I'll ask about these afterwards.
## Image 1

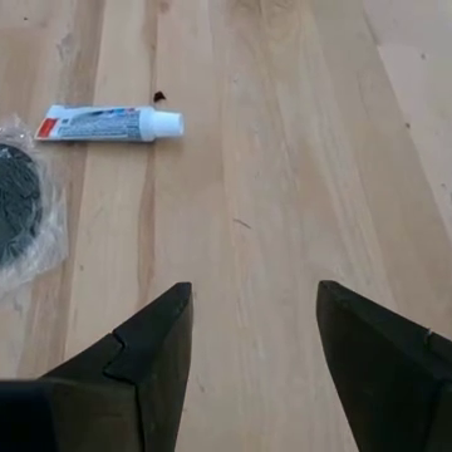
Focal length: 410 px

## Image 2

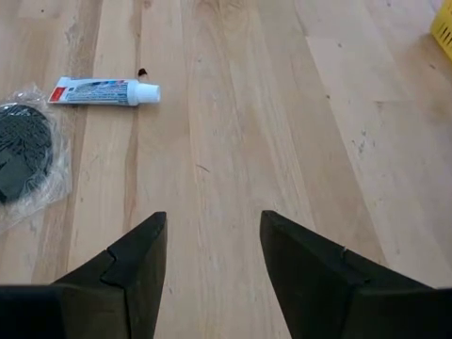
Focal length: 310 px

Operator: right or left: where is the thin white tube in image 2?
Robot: left
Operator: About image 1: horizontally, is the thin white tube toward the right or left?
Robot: left
